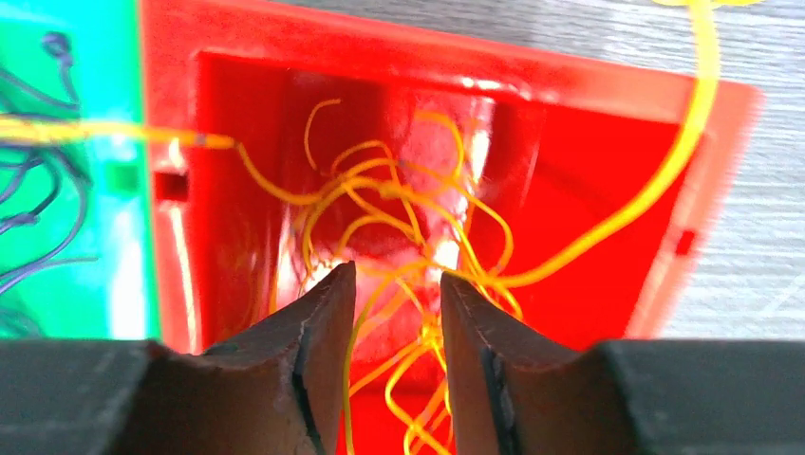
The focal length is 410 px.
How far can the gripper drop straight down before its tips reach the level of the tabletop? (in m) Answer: 0.025 metres
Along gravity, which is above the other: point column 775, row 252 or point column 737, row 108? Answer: point column 737, row 108
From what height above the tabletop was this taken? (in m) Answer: 0.159 metres
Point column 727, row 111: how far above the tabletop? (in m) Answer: 0.078 metres
